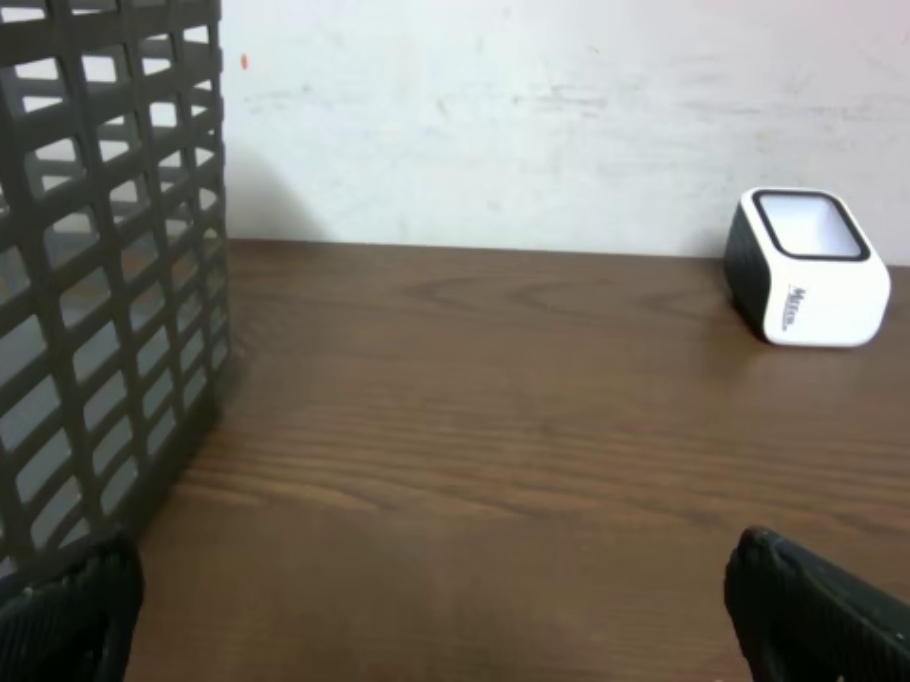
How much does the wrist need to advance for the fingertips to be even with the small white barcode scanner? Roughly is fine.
342 mm.
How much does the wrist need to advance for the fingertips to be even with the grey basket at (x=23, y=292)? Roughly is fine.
101 mm.
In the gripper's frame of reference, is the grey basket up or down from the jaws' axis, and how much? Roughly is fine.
Up 5 mm.
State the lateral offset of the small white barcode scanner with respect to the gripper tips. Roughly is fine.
Right 269 mm.
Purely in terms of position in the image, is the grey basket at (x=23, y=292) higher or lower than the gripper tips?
Higher.
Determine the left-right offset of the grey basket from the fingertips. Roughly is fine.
Left 122 mm.
